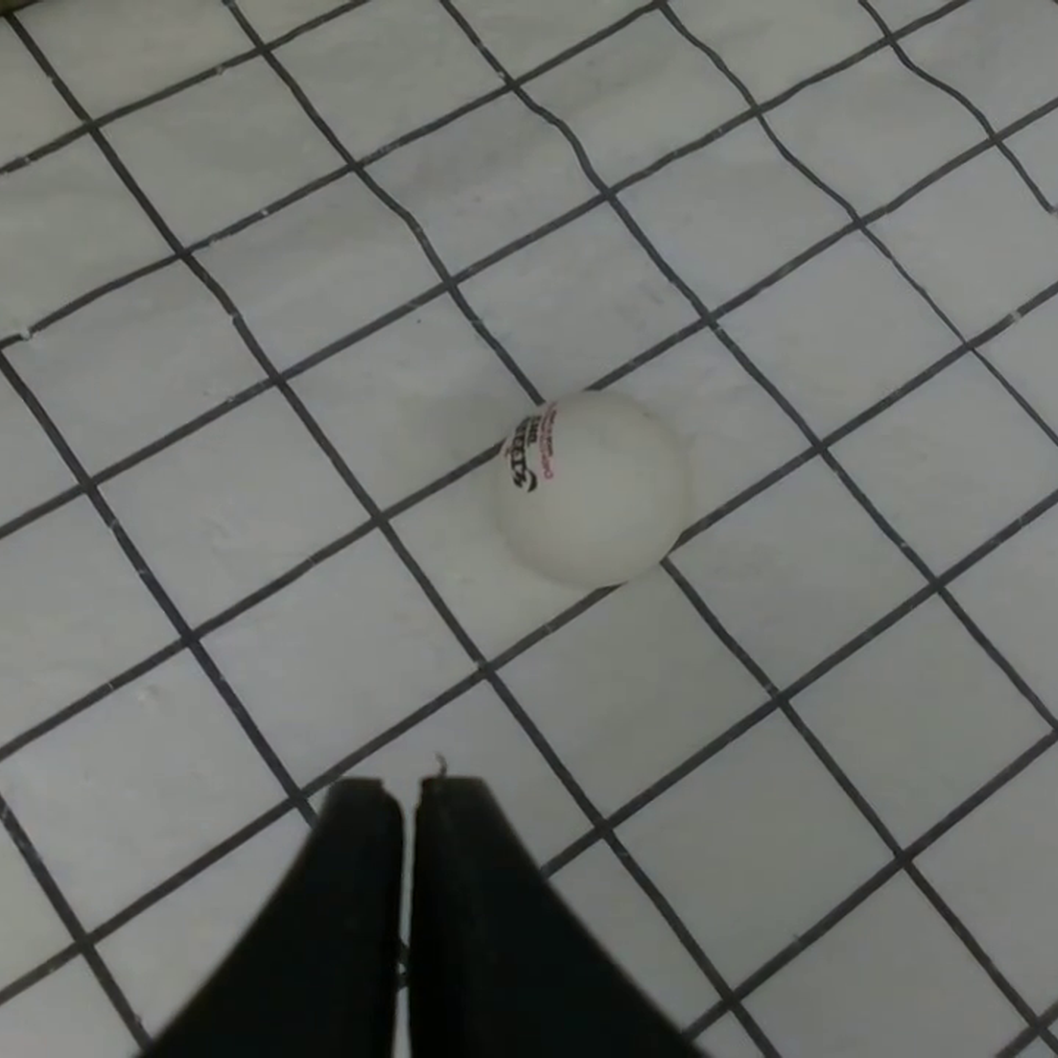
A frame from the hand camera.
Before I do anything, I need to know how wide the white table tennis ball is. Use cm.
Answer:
~3.8 cm
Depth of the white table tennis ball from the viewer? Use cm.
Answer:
~25.5 cm
